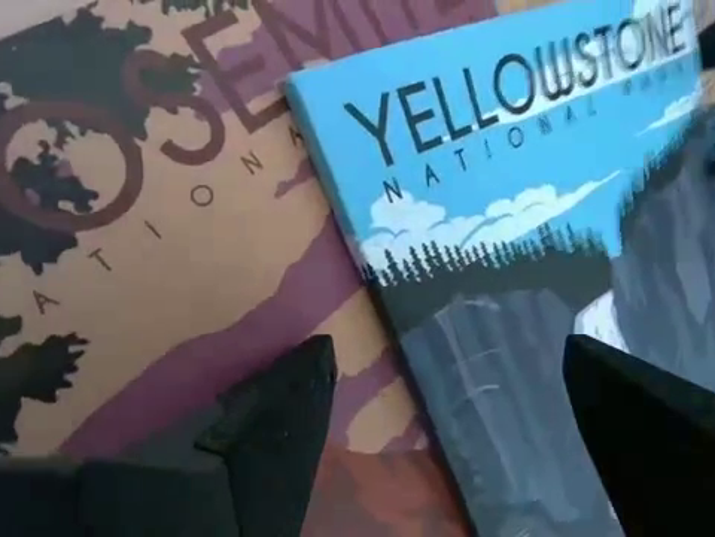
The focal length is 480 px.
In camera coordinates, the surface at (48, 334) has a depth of 8.6 cm.
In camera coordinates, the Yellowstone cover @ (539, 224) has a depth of 13.0 cm.
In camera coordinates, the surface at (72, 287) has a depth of 8.8 cm.
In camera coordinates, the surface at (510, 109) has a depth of 12.4 cm.
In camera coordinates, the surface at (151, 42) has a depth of 9.2 cm.
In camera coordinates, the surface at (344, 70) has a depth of 10.4 cm.
